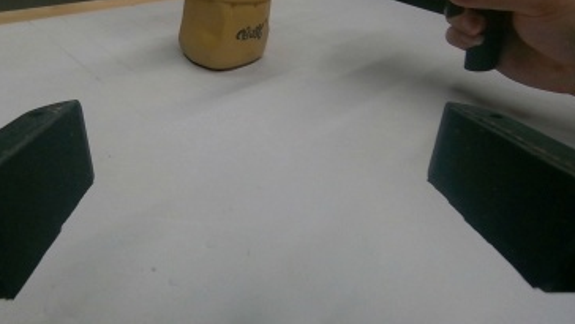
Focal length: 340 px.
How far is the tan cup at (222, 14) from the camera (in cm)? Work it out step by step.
Physical span ≈ 7.3 cm
Endpoints: (183, 10), (266, 20)
Span in the image = √((266 − 183)² + (20 − 10)²) = 84 px
Distance = focal length × physical span / span in the image = 340 × 7.3 / 84 = 29.5 cm
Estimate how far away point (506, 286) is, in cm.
16.1
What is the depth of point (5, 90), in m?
0.25
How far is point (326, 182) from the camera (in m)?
0.21
